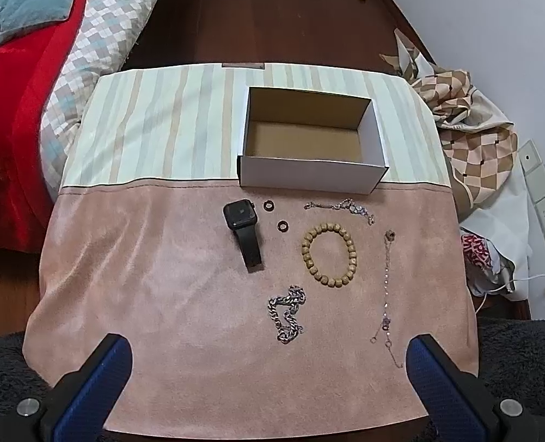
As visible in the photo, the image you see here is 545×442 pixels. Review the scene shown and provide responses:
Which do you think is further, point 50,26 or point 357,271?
point 50,26

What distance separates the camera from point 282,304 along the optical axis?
37.2 centimetres

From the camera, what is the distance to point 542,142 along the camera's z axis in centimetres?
68.9

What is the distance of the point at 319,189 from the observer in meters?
0.43

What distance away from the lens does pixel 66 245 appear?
0.37 metres

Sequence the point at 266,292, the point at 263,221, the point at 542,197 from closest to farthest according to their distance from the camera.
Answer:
the point at 266,292 → the point at 263,221 → the point at 542,197

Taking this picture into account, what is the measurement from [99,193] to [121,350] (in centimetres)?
37.0

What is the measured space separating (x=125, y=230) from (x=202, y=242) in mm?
101

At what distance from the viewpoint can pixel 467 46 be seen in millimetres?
947

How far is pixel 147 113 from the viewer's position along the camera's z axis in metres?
0.47

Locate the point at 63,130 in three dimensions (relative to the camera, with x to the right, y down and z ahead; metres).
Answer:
(-0.328, -0.147, 0.439)

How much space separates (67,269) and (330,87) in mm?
484

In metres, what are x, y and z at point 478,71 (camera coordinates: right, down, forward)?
(0.719, -0.534, 0.922)

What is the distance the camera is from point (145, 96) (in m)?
0.49

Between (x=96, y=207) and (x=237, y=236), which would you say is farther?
(x=96, y=207)

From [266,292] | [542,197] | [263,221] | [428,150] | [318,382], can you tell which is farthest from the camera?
[542,197]

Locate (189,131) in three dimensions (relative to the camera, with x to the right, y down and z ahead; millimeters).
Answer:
(-120, -130, 462)

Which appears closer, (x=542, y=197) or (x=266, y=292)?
(x=266, y=292)

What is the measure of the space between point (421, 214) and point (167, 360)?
380mm

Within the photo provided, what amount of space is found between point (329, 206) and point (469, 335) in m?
0.26

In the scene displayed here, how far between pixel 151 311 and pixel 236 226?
0.457 feet

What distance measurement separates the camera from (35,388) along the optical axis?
273 millimetres

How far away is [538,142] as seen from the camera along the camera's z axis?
2.314ft
